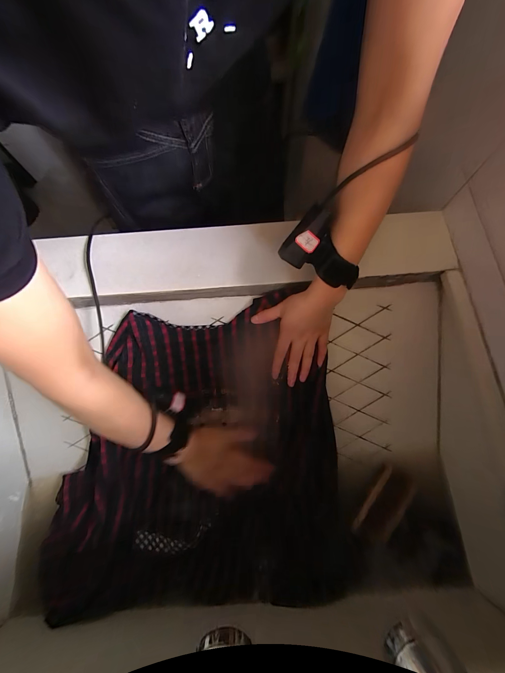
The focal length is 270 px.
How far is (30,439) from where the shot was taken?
18.28 inches

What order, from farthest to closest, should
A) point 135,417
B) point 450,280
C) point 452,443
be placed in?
point 452,443 → point 450,280 → point 135,417

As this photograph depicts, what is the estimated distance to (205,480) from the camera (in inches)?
17.02

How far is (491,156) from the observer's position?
33.6cm

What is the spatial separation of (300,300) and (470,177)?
0.286 m

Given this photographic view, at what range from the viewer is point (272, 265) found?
1.310ft

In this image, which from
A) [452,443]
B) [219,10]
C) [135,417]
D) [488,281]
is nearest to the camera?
[219,10]

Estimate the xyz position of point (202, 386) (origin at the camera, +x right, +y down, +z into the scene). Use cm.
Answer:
(-8.3, 8.3, 44.9)

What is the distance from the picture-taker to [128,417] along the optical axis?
296 mm

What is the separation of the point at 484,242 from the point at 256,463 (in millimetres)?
459

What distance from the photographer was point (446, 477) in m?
0.456

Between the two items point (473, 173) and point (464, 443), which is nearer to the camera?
point (473, 173)

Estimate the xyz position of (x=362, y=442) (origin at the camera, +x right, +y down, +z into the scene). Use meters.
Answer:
(0.191, 0.183, 0.466)

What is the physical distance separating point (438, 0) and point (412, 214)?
299 millimetres

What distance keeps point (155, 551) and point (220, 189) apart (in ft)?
1.968

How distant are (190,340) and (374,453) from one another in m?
0.368

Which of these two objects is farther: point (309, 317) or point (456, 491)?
point (456, 491)

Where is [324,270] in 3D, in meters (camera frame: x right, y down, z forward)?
(0.088, -0.080, 0.326)

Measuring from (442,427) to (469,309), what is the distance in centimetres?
20.9

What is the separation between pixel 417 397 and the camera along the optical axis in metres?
0.452

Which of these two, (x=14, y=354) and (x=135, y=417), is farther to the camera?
(x=135, y=417)

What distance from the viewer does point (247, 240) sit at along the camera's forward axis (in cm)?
41.3

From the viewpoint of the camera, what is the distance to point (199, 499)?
0.437 meters
